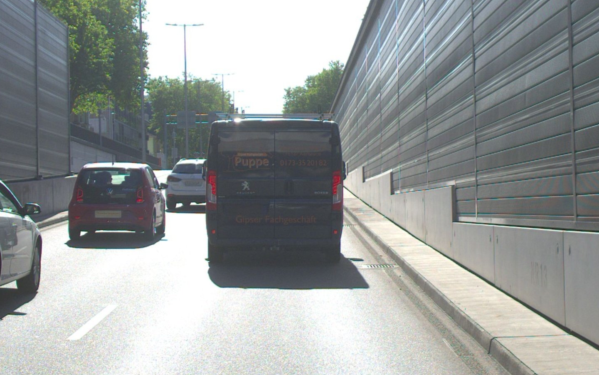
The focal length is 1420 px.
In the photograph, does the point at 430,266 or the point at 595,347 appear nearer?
the point at 595,347

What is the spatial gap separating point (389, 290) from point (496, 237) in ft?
5.33

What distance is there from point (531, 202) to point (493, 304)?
1105 millimetres

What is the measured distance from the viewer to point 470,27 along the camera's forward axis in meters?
18.7

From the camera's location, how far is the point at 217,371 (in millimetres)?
10492

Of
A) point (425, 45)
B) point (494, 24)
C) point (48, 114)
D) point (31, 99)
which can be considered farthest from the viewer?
point (48, 114)

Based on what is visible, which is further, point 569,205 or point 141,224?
point 141,224

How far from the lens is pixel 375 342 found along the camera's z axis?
12320mm

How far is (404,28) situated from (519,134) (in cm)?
1590

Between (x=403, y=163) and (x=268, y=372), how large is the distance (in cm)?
2208

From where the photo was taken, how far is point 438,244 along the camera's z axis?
22.8 meters

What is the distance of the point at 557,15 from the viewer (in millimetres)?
12588

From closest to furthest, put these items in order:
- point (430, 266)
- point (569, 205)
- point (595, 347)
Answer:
1. point (595, 347)
2. point (569, 205)
3. point (430, 266)

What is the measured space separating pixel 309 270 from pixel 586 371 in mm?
10599

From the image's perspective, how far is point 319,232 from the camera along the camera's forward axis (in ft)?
67.1

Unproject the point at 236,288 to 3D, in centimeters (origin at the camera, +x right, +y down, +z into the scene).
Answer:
(-76, 122, 1723)

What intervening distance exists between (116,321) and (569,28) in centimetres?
509

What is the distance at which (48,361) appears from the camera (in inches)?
429

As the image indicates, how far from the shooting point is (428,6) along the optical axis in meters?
24.8

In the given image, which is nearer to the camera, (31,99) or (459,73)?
(459,73)

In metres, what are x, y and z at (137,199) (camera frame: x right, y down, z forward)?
(-2.99, 0.22, 26.26)

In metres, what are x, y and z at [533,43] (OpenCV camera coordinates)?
(2.27, -1.39, 13.86)

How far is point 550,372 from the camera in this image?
965 cm
